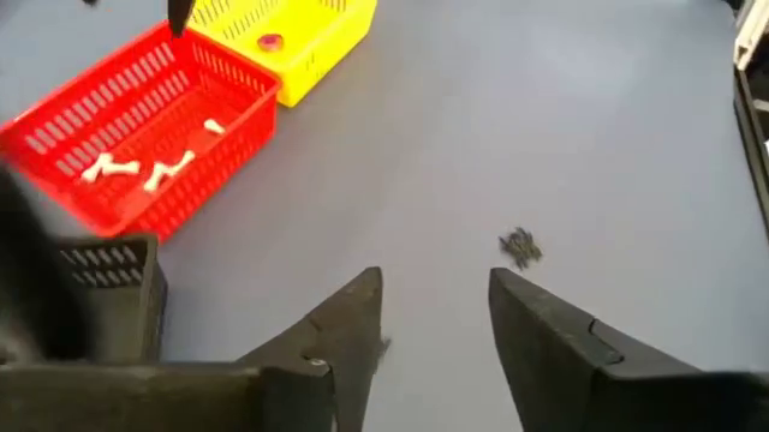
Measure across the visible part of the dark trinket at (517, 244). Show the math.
True span: about 2.8 cm
Edge pixels: (510, 232), (529, 264)
Apparent span = sqrt((529 - 510)^2 + (264 - 232)^2) = 37 px
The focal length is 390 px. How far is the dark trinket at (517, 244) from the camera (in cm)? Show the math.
Depth = focal length * true span / apparent span = 390 * 2.8 / 37 = 29.5 cm
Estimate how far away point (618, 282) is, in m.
0.290
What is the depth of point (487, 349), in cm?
26.1
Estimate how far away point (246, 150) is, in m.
0.294
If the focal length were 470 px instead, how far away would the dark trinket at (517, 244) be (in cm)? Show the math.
Depth = focal length * true span / apparent span = 470 * 2.8 / 37 = 35.6 cm
